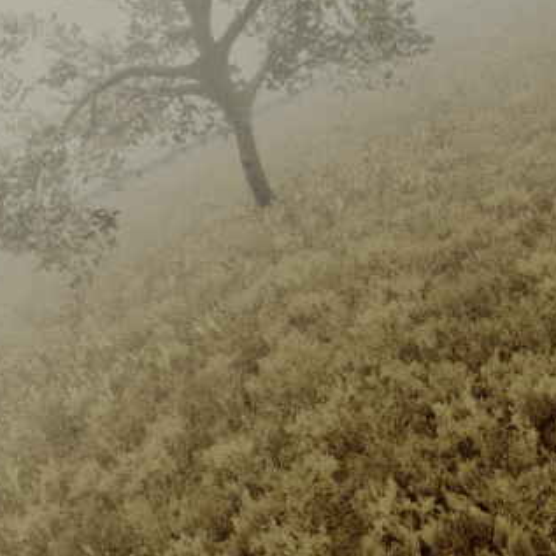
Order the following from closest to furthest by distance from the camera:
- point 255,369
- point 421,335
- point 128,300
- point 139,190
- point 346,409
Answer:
point 346,409
point 421,335
point 255,369
point 128,300
point 139,190

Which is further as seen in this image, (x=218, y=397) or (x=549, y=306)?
(x=218, y=397)

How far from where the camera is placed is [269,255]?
33.6ft

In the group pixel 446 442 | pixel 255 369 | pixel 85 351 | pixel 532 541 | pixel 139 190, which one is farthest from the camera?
pixel 139 190

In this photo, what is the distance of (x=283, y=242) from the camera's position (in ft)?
33.4

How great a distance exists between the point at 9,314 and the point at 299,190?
7706mm

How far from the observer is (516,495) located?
360 cm

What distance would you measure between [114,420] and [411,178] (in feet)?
20.6

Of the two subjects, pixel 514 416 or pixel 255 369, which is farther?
pixel 255 369

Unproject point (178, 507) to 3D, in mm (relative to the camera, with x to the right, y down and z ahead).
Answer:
(-929, 2169, 5309)

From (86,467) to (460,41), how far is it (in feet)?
80.4

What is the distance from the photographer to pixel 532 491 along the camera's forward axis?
3.53 metres

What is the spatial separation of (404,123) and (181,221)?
6775 mm

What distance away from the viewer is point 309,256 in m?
8.77

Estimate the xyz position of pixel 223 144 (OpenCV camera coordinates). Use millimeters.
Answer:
(-2420, -6073, 26027)

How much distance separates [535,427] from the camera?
4.60 m

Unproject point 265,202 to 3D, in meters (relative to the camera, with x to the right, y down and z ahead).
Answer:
(-0.25, -1.68, 12.69)

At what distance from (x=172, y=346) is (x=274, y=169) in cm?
1066

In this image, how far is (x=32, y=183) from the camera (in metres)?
10.9

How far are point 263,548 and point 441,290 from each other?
316 centimetres

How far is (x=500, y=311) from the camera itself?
19.0ft

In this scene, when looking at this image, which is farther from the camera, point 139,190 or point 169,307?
point 139,190

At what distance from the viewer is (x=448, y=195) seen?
379 inches
